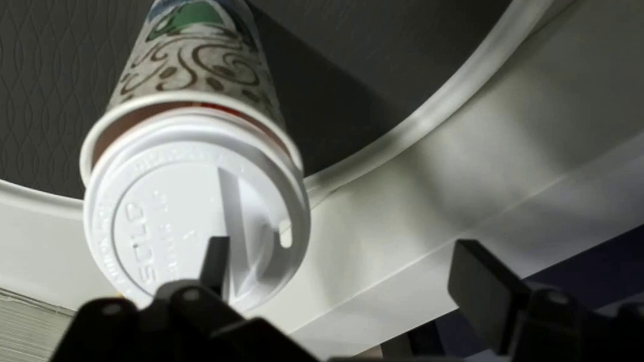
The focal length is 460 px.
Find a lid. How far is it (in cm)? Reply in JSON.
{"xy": [194, 181], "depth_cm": 16.4}
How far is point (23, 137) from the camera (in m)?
0.308
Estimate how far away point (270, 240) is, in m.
0.177
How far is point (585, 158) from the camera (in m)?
0.244
